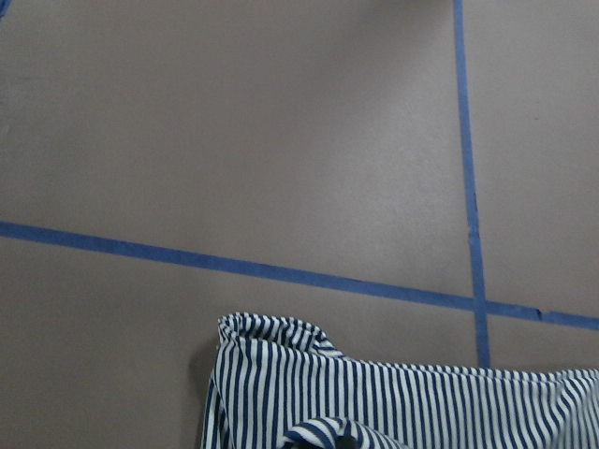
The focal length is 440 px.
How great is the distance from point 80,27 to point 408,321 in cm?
34.6

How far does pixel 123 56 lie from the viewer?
350 millimetres

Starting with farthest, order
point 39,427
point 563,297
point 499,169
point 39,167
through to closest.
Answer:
1. point 499,169
2. point 563,297
3. point 39,167
4. point 39,427

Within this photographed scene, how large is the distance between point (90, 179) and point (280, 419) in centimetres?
20.7

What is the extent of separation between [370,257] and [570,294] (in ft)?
0.536

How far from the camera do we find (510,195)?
0.364 m

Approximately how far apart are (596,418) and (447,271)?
5.32 inches

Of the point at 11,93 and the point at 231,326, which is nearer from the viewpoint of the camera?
the point at 231,326

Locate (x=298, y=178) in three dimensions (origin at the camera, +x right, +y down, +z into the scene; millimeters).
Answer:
(-1, -38, 335)

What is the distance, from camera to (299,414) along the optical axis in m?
0.262

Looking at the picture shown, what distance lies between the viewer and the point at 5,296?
26.9cm

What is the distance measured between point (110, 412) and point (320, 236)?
17.5 centimetres

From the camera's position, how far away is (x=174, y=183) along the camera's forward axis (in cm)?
31.5

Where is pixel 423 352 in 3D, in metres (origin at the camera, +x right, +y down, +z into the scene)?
(0.085, 0.087, 0.301)

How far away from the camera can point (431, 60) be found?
404 millimetres

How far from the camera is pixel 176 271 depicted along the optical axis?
0.958 ft

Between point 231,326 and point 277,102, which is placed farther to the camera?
point 277,102

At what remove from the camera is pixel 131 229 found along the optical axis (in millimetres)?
298

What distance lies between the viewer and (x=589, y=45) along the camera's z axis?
0.454 meters

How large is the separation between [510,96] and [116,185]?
352 mm

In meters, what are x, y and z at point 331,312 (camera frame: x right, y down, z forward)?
(0.022, 0.059, 0.300)

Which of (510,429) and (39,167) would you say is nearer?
(510,429)

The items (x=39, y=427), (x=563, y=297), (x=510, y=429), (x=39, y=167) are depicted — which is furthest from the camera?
(x=563, y=297)
